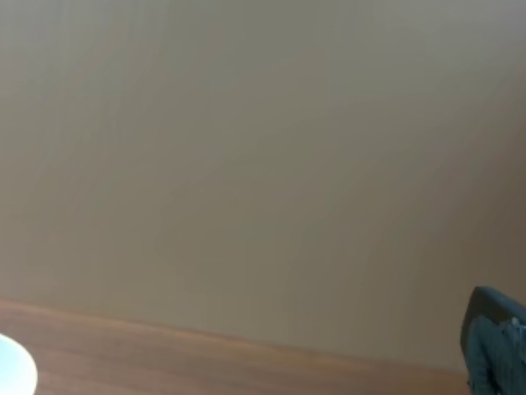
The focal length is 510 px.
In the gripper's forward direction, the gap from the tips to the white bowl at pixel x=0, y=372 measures 20.3cm.
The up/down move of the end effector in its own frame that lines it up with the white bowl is 26.7cm down.
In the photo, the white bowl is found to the left of the gripper.
